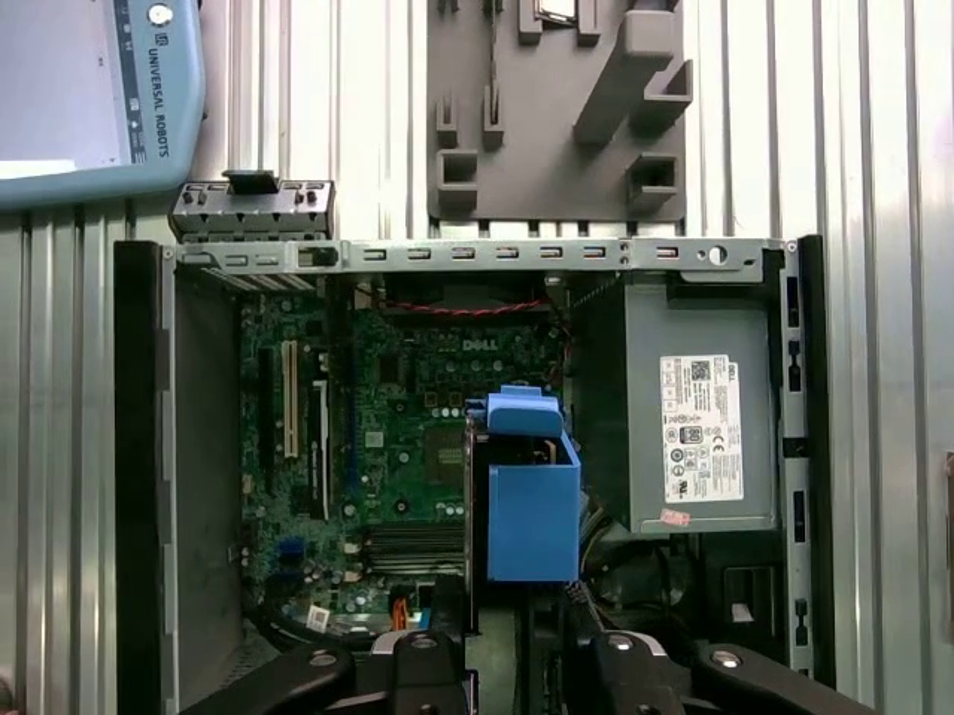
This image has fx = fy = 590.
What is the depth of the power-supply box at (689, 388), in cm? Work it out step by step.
Real span ≈ 12.8 cm
Endpoints: (689, 291), (689, 532)
Span in pixels = 532 - 291 = 241 px
Distance from the camera = focal length * real span / span in pixels = 590 * 12.8 / 241 = 31.3 cm
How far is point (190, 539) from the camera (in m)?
0.33
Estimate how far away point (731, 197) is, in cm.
47.8
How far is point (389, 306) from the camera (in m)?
0.31
